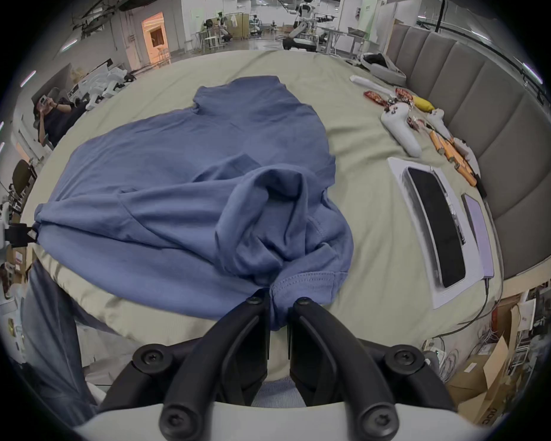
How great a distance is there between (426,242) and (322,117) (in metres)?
0.234

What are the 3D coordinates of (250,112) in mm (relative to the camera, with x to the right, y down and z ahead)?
(-40, -166, 225)

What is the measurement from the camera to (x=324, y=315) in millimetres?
72

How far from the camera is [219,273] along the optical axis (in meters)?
0.128

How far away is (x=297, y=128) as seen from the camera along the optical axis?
0.667ft

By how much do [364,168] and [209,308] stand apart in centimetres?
22.4

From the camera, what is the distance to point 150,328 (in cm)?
10.4

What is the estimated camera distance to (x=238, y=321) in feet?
0.228

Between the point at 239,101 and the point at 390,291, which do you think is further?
the point at 239,101

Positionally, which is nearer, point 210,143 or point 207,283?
point 207,283

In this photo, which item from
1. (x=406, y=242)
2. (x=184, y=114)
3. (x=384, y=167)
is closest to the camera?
(x=406, y=242)

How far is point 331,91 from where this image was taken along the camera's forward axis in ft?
0.955

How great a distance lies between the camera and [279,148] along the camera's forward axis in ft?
0.610

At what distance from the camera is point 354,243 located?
0.464ft

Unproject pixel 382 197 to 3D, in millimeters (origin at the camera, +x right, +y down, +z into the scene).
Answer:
(122, -27, 168)

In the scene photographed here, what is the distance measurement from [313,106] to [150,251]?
321 millimetres

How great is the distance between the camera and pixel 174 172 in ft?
0.566

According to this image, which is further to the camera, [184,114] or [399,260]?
[184,114]

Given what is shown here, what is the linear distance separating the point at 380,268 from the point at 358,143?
176 mm

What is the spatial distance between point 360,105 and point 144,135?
41.9 cm

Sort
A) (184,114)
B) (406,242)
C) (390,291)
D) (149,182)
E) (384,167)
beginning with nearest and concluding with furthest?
1. (390,291)
2. (406,242)
3. (149,182)
4. (384,167)
5. (184,114)

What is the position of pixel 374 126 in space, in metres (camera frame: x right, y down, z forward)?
(0.176, -0.169, 0.238)

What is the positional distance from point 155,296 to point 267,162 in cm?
17.2
